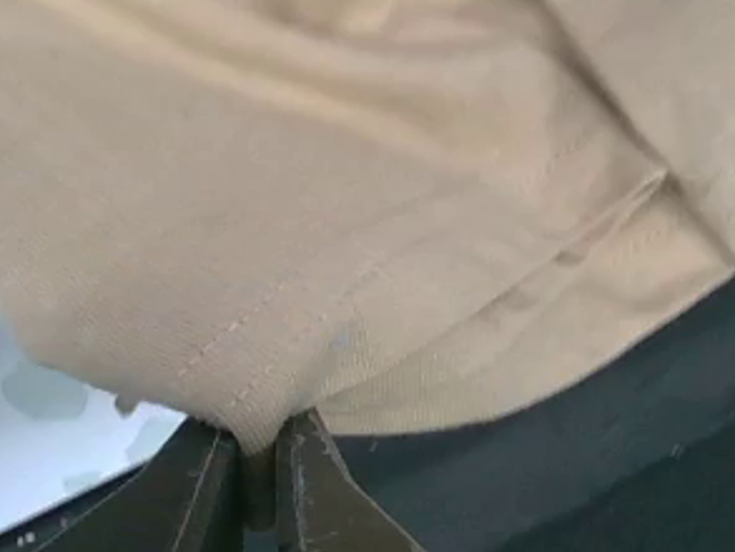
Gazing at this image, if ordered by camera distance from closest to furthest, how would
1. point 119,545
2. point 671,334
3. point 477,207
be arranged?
point 119,545
point 477,207
point 671,334

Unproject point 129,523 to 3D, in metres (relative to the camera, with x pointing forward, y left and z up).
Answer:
(0.093, 0.023, -0.024)

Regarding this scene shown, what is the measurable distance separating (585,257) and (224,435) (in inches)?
3.89

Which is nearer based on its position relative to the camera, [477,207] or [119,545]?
[119,545]

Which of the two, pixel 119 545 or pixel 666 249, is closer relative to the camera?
pixel 119 545

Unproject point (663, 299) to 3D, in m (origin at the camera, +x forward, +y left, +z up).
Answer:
(0.204, -0.060, -0.005)

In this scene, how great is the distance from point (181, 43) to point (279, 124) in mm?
24

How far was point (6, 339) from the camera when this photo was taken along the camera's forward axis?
0.201m

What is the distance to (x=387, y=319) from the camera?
0.635 ft

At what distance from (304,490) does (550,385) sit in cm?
11.3

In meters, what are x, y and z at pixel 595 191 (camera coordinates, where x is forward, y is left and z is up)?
(0.196, -0.045, 0.017)

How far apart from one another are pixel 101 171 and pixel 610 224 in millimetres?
100

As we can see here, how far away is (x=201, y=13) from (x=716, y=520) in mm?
199

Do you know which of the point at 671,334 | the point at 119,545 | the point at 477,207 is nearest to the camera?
the point at 119,545

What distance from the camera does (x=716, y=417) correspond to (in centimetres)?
26.6

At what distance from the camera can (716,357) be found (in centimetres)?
26.0

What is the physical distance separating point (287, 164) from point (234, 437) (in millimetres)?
75

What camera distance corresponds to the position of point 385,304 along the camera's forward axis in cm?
19.4

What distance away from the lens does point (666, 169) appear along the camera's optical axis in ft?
0.637

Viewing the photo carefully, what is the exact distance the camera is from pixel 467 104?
0.192 meters

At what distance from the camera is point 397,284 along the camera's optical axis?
0.194m

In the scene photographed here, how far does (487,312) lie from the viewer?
0.196 m
